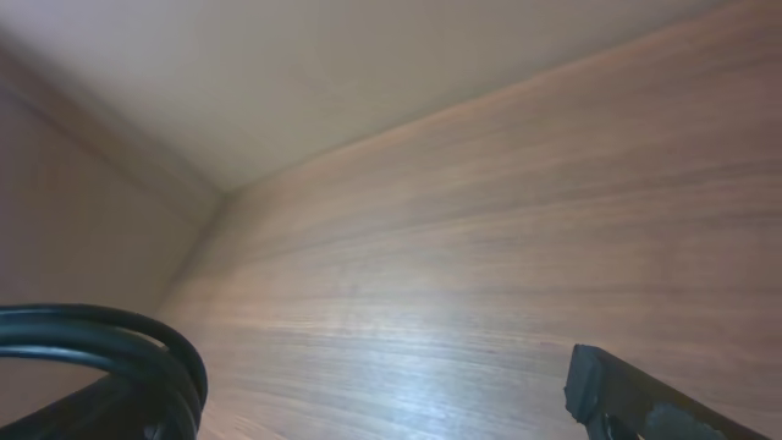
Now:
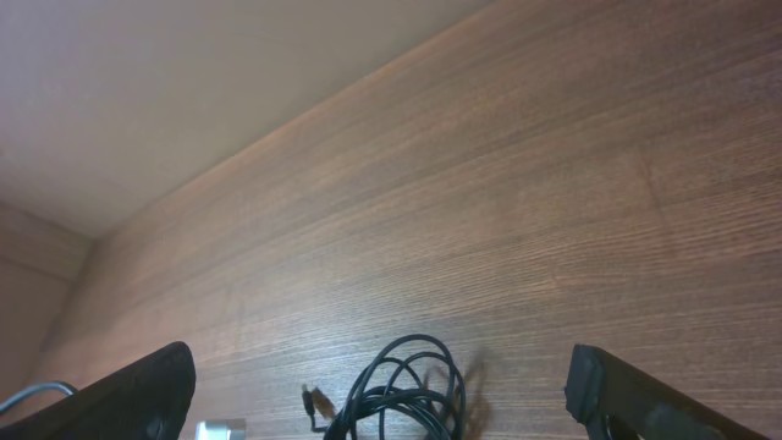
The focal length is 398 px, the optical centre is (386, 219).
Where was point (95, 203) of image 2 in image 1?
[236, 162]
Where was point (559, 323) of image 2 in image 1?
[719, 397]
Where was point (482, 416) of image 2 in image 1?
out of view
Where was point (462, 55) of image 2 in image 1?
[634, 77]
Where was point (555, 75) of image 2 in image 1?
[757, 114]
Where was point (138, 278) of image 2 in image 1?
[260, 236]
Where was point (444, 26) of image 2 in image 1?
[615, 43]
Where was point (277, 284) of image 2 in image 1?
[392, 273]
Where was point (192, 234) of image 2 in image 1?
[315, 207]
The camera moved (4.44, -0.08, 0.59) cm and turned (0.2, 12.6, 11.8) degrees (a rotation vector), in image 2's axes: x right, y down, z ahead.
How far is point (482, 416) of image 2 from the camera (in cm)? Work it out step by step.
Match in image 1: out of view, so can't triangulate
Estimated depth ~ 27.2 cm
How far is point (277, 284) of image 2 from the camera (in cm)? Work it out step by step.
Match in image 1: (392, 273)
Lens distortion: small
Without the rotation = (392, 273) rotated by (-0.2, -12.6, -11.8) degrees = (315, 282)
Disparity in x = 315 - 277 = 38 px
Pixels from centre = 315 - 386 = -71 px
Depth = (focal length * move right - pixels from centre * move ahead) / disparity = (398 * 4.44 - (-71) * 0.59) / 38 = (1767.12 - (-41.89)) / 38 = 1809.01 / 38 = 47.6 cm
